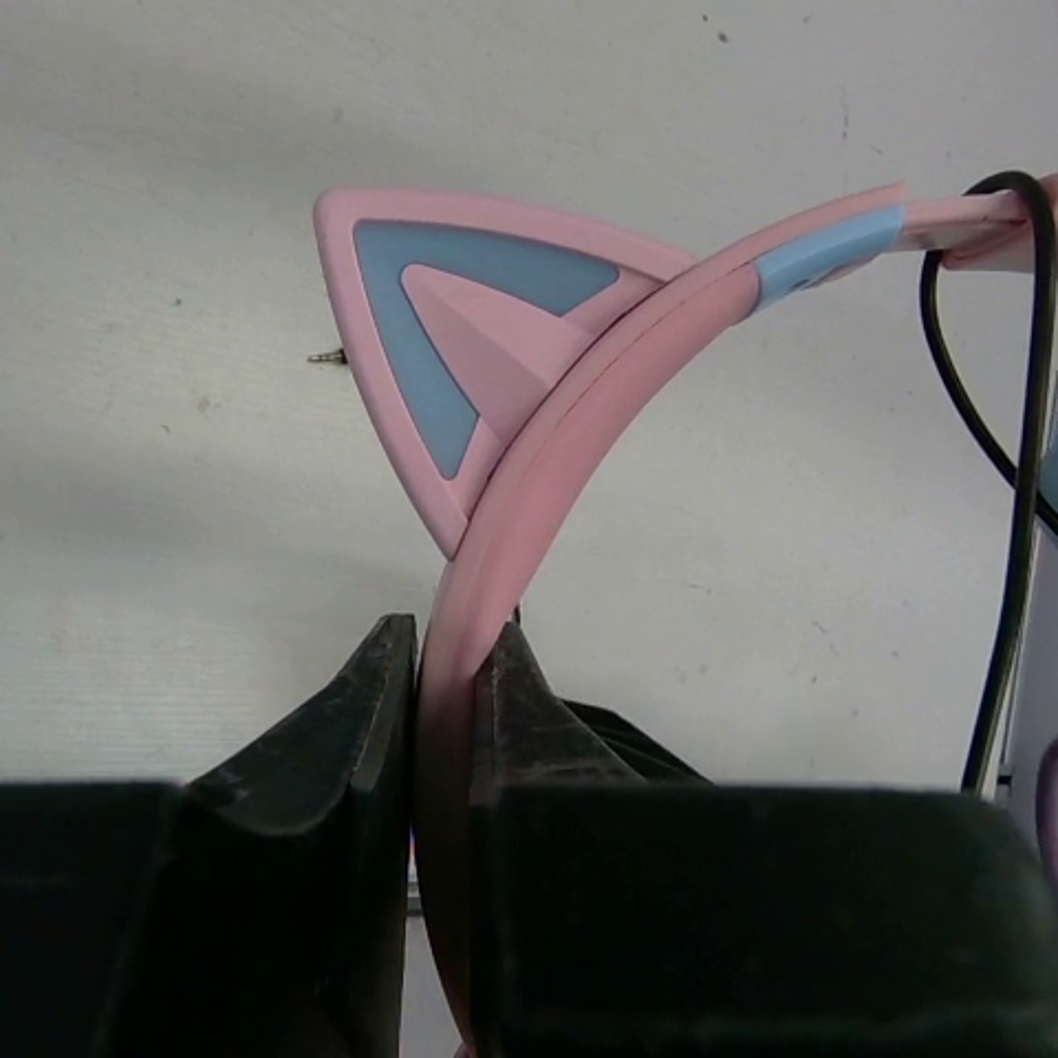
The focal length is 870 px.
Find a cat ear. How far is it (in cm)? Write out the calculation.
Position in the image: (470, 298)
Edges: (318, 201), (550, 391)
Apparent span = sqrt((550 - 318)^2 + (391 - 201)^2) = 300 px
Physical span: about 4.1 cm
Distance = focal length * physical span / apparent span = 870 * 4.1 / 300 = 11.9 cm
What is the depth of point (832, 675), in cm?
59.0
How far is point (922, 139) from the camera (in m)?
0.597
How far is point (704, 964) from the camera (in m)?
0.030
